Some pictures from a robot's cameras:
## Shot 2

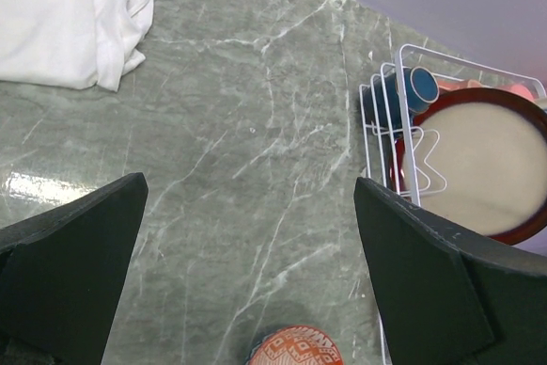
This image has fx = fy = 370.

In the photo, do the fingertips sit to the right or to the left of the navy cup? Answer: Left
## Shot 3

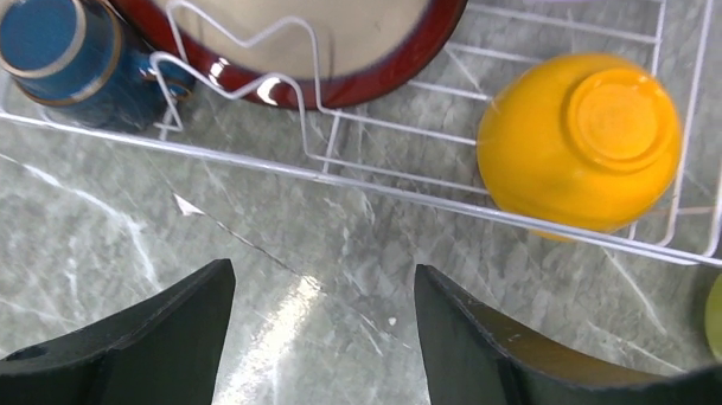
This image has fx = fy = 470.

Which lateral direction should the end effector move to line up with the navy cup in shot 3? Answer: Left
